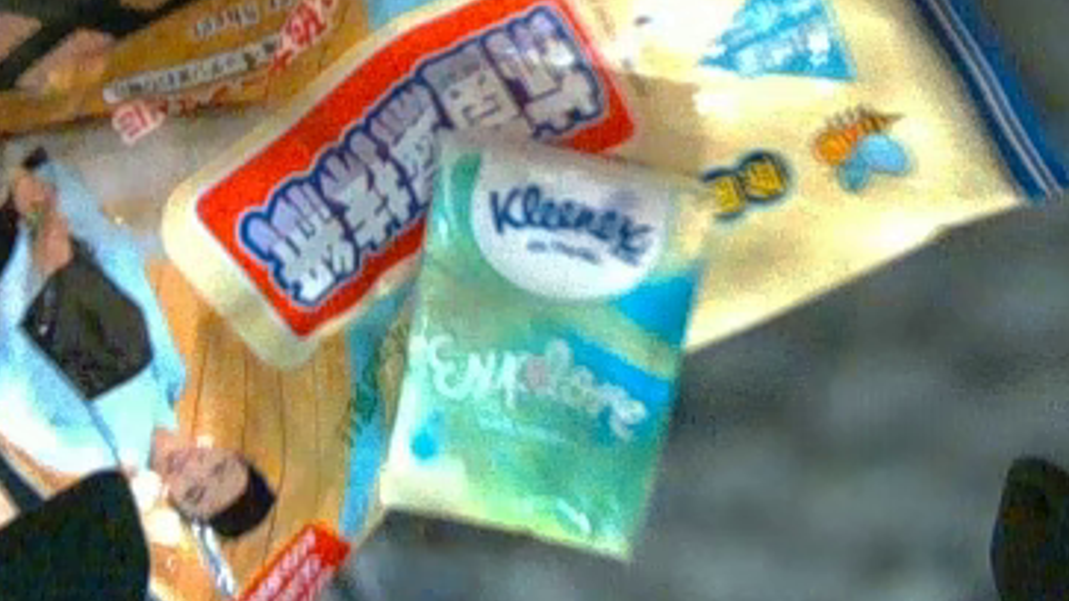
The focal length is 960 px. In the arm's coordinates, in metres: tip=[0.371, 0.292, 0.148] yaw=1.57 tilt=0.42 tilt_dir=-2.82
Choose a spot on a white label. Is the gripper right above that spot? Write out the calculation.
White label: pixel (569, 225)
Where the gripper would land: (635, 337)
Error right in the picture ≈ -0.012 m
Error up in the picture ≈ 0.021 m
Picture right, in the arm's axes = (cos(yaw), sin(yaw)) = (cos(1.57), sin(1.57)) = (0.001, 1.000)
Picture up, in the arm's axes = (-sin(yaw), cos(yaw)) = (-1.000, 0.001)
Move = error right × picture right + error up × picture up = -0.012 × (0.001, 1.000) + 0.021 × (-1.000, 0.001) = (-0.021, -0.012) m
Target = tip + move = (0.371, 0.292) + (-0.021, -0.012) = (0.350, 0.280) m
Length of the move = √((-0.021)² + (-0.012)²) = 0.024 m
Lined up (within 0.02 m)? 0.024 ≥ 0.02, so no
